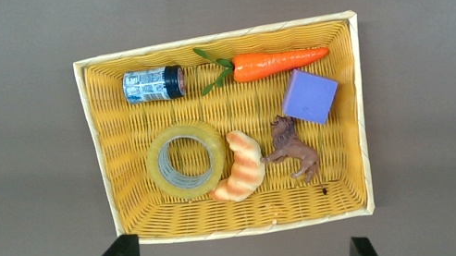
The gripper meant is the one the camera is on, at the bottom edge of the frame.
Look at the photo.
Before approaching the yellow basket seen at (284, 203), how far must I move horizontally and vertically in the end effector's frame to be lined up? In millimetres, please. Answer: right: 34 mm / down: 122 mm
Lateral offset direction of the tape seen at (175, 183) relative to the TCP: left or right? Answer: left
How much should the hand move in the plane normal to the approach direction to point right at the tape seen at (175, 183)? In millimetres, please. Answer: left: 129 mm / down: 85 mm
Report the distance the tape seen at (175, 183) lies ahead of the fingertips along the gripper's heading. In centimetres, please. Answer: 36.4 cm
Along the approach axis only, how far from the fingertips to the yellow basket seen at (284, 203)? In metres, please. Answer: 0.377 m
